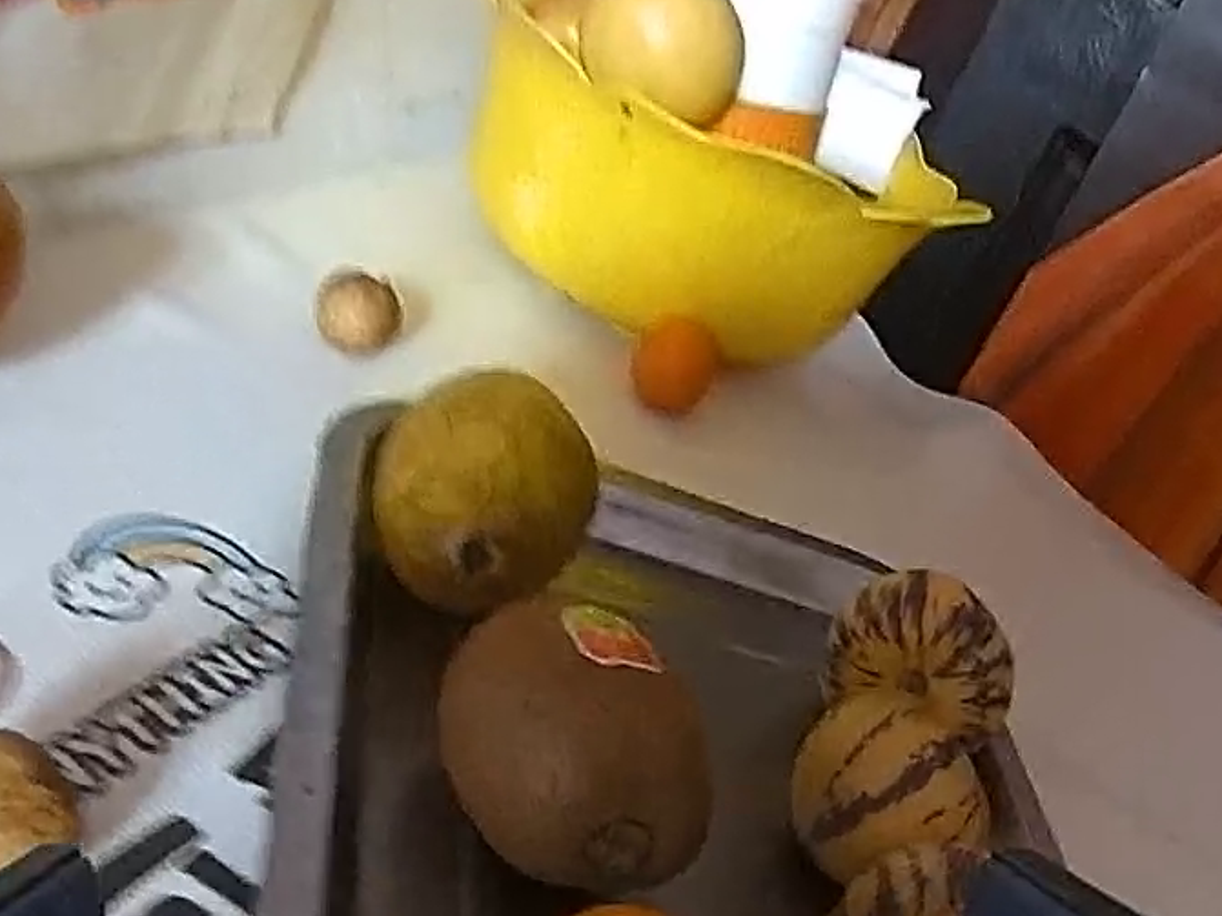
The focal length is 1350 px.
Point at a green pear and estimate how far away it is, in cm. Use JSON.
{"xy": [483, 487], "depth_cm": 30.4}
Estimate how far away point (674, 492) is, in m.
0.403
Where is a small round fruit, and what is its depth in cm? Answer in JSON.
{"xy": [363, 312], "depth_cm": 41.1}
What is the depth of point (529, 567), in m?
0.310
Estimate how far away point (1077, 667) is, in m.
0.452
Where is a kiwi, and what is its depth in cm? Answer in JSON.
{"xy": [570, 765], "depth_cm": 24.7}
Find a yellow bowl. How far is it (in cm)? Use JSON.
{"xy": [665, 217], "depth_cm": 45.6}
